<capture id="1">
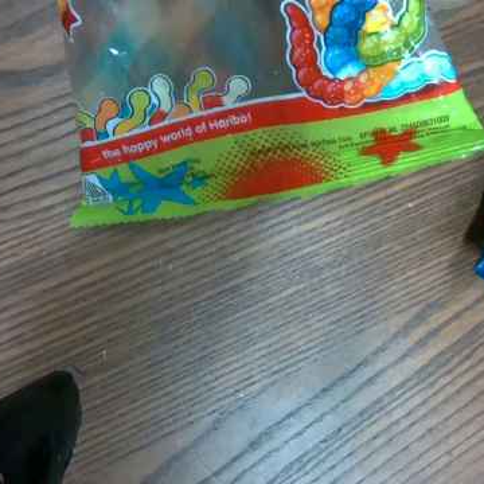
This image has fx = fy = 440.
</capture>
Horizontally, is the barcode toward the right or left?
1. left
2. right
1. left

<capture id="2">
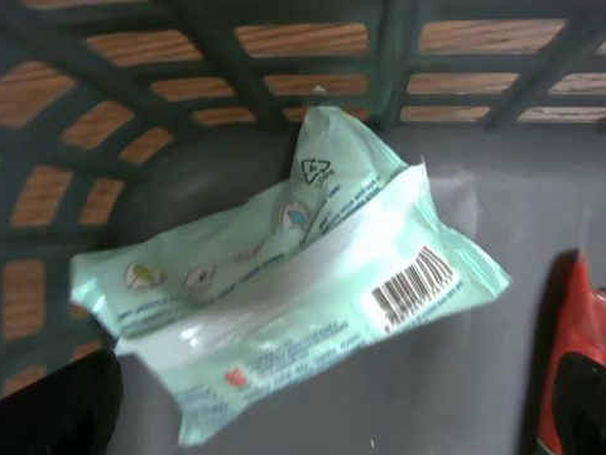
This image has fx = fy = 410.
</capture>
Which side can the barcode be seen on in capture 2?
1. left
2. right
2. right

